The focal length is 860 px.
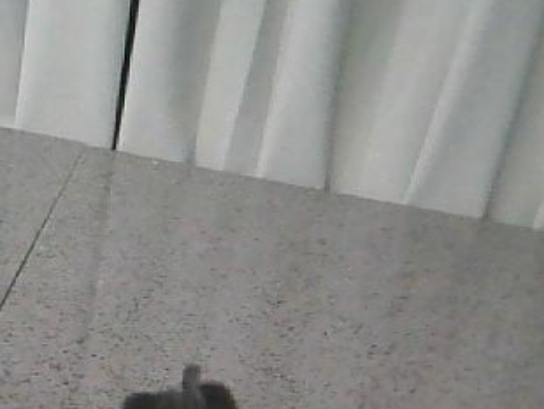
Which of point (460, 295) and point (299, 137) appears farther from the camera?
point (299, 137)

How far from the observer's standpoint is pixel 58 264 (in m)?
0.55

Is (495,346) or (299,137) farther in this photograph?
(299,137)

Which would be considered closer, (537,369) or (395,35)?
(537,369)

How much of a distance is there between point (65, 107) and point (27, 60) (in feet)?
0.17

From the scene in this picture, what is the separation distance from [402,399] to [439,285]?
0.16 meters

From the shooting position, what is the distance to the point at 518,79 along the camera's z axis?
730mm

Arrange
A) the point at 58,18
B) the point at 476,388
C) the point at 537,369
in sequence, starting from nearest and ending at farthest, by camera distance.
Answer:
the point at 476,388, the point at 537,369, the point at 58,18

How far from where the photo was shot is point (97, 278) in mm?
541

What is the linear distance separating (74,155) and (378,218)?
0.849 feet

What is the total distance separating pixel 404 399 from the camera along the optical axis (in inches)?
19.54

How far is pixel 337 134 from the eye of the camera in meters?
0.75

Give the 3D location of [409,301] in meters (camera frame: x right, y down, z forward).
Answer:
(0.093, 0.066, 0.606)

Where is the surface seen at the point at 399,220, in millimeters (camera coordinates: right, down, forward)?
(105, 13, 741)

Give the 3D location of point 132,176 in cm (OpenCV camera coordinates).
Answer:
(-11.4, -2.3, 70.0)

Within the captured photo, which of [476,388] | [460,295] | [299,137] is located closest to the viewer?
[476,388]

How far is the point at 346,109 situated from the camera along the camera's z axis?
0.74 metres

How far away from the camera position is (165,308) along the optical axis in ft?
1.73

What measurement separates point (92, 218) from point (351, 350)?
0.21 m

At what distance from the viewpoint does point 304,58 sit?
70.9cm

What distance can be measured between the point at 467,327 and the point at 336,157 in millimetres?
225

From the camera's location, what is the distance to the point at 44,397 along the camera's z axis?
42.0 centimetres

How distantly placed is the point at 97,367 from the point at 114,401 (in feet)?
0.10
